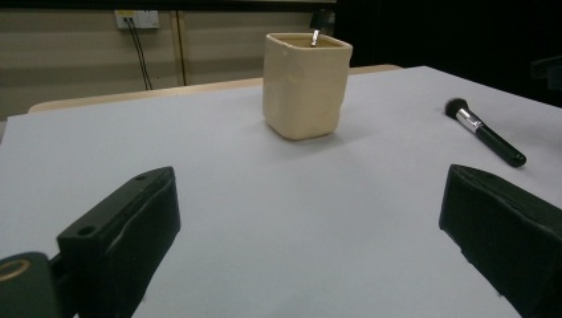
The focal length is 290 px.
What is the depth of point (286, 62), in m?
0.294
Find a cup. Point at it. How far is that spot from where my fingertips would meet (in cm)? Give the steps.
Where the fingertips would meet: pixel (305, 178), depth ≈ 11.4 cm
Cup: pixel (305, 69), depth ≈ 29.3 cm
Ahead = object depth − fingertip depth = 29.3 − 11.4 = 17.9 cm
Right of the fingertips ≈ 1.5 cm
Down from the fingertips ≈ -9.9 cm
Distance = √(ahead² + right² + down²) = √(17.9² + 1.5² + (-9.9)²) = 20.5 cm
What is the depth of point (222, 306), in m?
0.174
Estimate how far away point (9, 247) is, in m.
0.198
